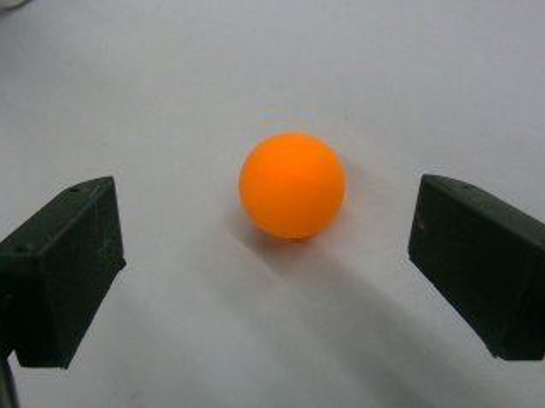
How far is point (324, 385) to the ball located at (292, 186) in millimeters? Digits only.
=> 67
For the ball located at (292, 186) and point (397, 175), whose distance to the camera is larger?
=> point (397, 175)
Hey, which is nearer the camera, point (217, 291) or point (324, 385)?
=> point (324, 385)
